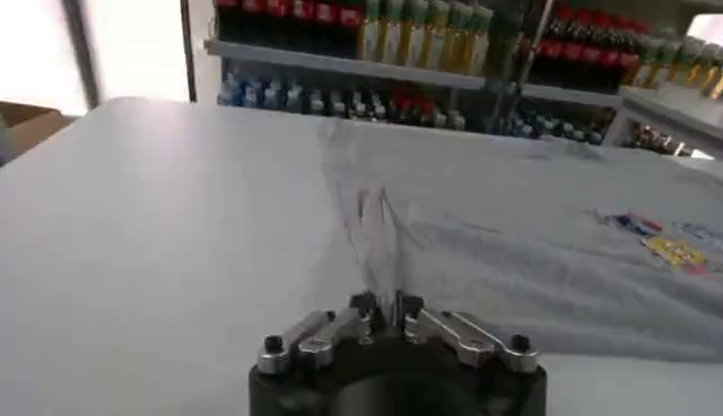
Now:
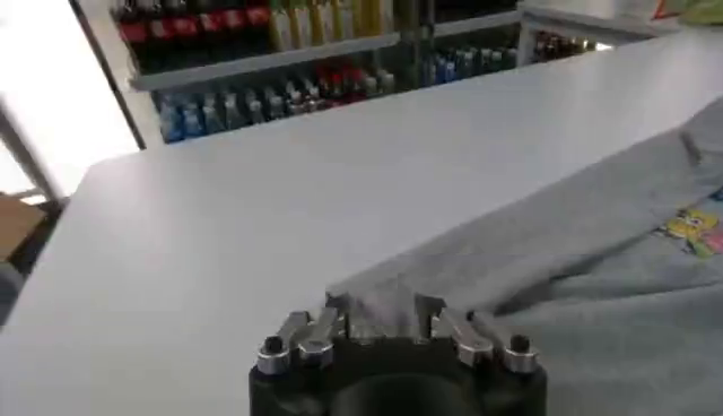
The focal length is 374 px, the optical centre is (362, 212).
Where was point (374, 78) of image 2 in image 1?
[444, 116]
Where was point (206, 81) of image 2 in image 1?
[278, 66]
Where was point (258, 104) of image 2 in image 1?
[320, 104]
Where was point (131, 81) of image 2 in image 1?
[207, 43]
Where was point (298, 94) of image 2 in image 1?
[364, 107]
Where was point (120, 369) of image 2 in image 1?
out of view
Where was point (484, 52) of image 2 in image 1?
[566, 127]
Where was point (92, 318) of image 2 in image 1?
out of view
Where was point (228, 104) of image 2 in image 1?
[292, 94]
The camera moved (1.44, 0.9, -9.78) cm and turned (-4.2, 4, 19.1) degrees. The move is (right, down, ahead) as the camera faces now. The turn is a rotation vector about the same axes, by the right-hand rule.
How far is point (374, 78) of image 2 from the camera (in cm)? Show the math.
Match in image 1: (444, 116)
Lens distortion: small
Without the rotation = (444, 116) rotated by (4.2, -4, -19.1) degrees = (378, 70)
Shift in y = 70 − 78 = -8 px, too small to triangulate
Depth by eye ≈ 142.2 cm
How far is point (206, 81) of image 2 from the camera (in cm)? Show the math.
Match in image 1: (278, 66)
Lens distortion: small
Without the rotation = (278, 66) rotated by (4.2, -4, -19.1) degrees = (197, 73)
Shift in x = 197 − 206 = -9 px, too small to triangulate
Depth by eye ≈ 136.6 cm
